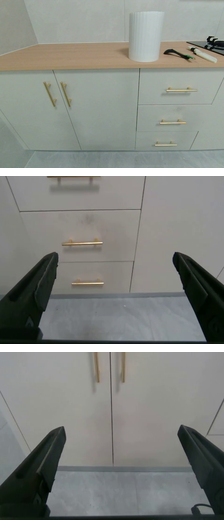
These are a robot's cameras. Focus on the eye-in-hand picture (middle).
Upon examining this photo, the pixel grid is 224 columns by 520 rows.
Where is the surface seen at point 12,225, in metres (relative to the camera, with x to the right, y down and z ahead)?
(-0.357, -0.125, 0.533)

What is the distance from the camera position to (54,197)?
18.71 inches

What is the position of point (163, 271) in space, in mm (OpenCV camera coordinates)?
(245, 57, 740)

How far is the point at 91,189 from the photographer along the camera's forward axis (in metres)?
0.468

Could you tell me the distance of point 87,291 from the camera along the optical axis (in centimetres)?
83.2

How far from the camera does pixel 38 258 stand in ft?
2.096

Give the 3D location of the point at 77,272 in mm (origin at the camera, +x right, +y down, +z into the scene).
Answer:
(-163, 58, 710)

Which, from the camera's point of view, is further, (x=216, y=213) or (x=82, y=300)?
(x=82, y=300)

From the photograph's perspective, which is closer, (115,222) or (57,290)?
(115,222)

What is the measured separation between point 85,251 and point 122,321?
37.6cm

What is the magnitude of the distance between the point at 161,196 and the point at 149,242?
0.588 ft

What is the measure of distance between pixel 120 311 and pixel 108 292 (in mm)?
120

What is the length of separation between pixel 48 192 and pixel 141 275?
52.9cm

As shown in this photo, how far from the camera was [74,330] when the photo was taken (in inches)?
27.24

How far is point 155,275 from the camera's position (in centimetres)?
75.5

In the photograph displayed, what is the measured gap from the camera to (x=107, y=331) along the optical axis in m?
0.692

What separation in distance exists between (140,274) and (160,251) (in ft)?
0.517

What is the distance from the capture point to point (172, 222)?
1.850 feet

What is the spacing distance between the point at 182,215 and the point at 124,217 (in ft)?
0.669

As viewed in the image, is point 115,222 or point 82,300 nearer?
point 115,222

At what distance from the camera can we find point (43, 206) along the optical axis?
494 millimetres
